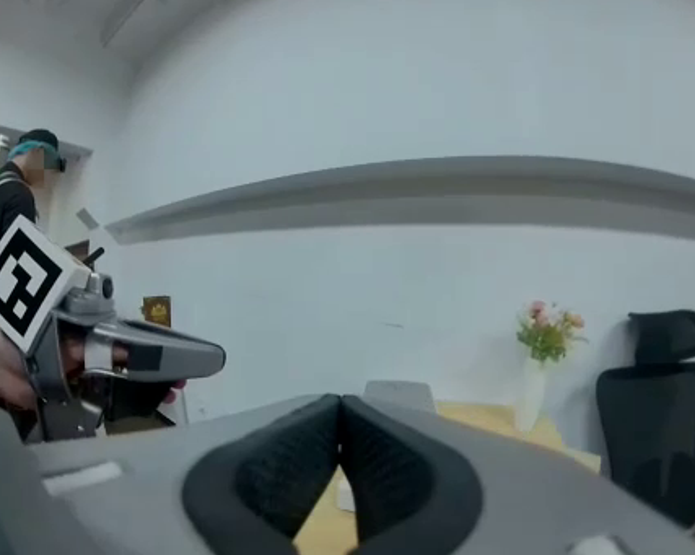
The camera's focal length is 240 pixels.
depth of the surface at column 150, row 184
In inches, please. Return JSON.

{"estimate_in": 45.9}

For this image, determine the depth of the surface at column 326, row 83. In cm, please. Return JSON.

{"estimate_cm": 74.9}

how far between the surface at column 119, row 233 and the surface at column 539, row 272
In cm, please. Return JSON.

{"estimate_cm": 276.4}

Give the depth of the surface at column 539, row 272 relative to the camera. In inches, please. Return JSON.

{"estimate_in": 26.2}

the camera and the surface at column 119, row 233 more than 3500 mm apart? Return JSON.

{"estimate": false}

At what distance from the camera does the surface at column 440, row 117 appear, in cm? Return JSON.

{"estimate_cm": 61.4}

